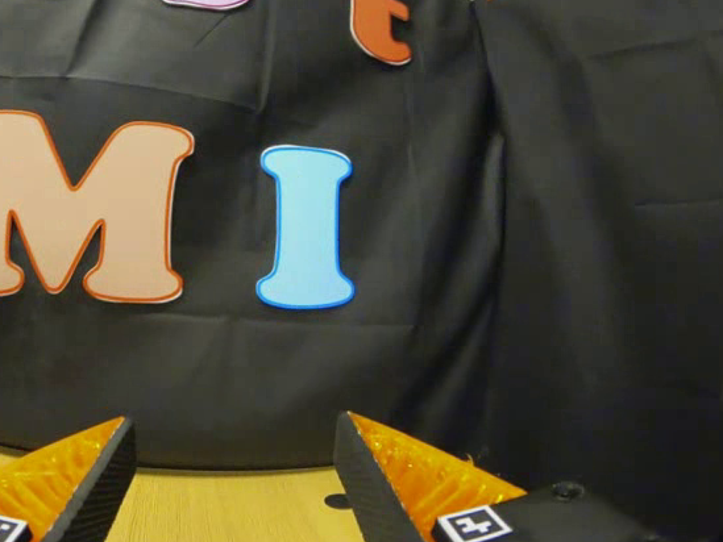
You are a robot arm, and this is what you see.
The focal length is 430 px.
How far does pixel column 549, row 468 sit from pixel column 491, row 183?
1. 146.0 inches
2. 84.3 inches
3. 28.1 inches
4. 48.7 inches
3.
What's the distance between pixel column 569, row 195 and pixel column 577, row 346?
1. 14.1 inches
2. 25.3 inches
1.
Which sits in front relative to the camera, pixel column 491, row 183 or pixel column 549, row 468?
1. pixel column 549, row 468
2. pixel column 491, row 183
1.
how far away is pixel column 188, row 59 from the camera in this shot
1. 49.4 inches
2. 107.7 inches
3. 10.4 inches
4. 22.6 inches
4.
